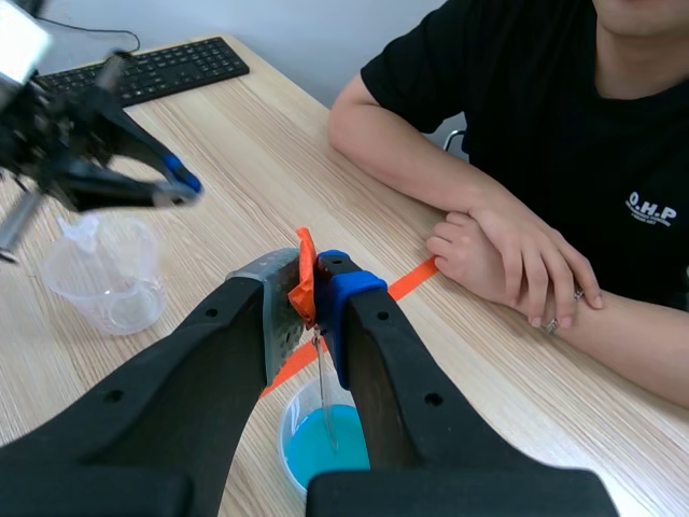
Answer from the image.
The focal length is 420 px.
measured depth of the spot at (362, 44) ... 832 millimeters.
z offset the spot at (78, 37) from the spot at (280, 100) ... 145 millimeters.
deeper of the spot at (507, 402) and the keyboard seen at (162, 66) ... The keyboard seen at (162, 66).
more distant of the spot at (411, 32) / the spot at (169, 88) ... The spot at (169, 88).
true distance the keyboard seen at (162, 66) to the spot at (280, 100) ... 212 millimeters.
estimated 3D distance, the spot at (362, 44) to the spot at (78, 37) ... 577 millimeters.
